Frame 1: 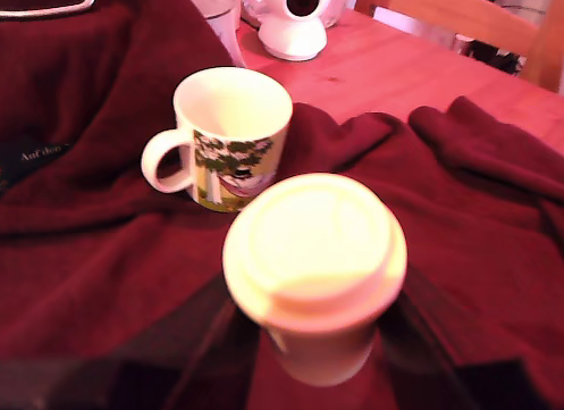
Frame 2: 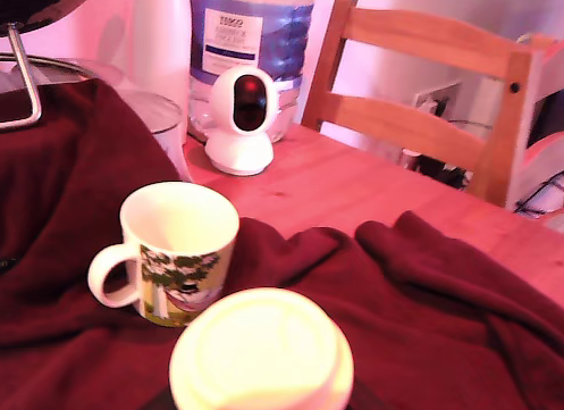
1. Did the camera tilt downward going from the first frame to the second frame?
no
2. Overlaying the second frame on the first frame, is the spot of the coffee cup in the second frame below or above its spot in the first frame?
below
